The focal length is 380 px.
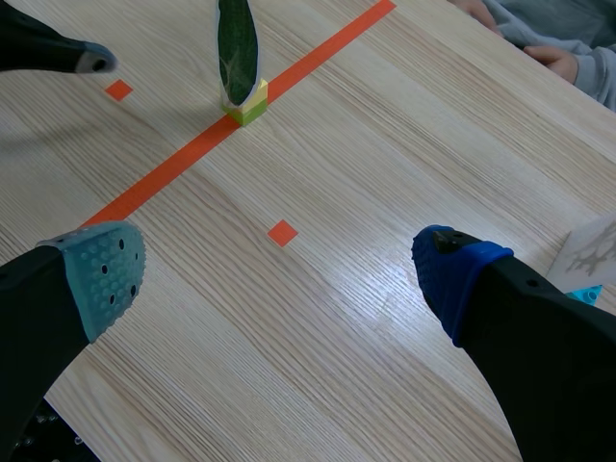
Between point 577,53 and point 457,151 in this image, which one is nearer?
point 457,151

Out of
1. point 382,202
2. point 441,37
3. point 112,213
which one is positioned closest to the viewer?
point 112,213

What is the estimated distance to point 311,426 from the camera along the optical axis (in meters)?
0.276

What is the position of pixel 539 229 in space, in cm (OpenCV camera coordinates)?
(22.5, 0.0, 37.1)

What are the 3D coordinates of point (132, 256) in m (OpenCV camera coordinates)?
(-0.054, 0.008, 0.111)

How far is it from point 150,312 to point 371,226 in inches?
7.85

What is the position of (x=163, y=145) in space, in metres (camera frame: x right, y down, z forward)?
(-0.139, -0.078, 0.348)

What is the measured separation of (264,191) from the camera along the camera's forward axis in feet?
1.133

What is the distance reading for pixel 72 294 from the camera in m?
0.088

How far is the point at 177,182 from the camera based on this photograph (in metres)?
0.336

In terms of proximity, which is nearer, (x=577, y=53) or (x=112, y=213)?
(x=112, y=213)

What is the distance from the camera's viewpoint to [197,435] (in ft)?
0.864

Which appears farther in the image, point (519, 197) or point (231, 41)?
point (519, 197)

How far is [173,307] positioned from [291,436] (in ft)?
0.431

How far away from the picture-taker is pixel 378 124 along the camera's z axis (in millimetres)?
394

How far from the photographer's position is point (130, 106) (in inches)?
14.17

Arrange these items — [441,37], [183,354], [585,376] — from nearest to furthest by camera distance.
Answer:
[585,376]
[183,354]
[441,37]

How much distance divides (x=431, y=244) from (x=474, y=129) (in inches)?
13.99

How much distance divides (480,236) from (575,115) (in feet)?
0.725

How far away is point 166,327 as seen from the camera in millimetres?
288

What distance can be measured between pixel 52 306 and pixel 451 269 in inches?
3.73

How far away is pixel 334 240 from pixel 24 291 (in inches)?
10.74

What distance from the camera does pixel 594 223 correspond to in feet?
1.135
